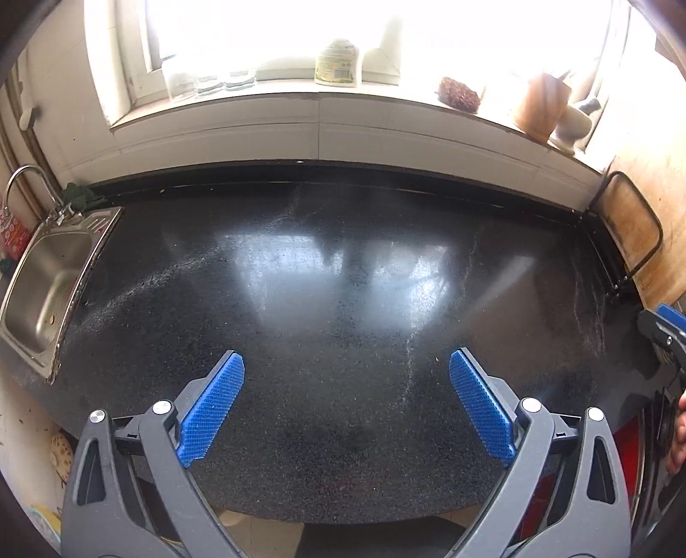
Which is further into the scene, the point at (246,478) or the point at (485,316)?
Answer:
the point at (485,316)
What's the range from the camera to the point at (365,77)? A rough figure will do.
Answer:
37 cm
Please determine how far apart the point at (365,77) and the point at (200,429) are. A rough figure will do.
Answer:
52 cm
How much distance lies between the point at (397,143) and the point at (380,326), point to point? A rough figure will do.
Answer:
31 cm
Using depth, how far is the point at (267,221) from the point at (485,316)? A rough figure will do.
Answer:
36 cm
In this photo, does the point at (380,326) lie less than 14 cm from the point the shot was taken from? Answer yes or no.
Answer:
no
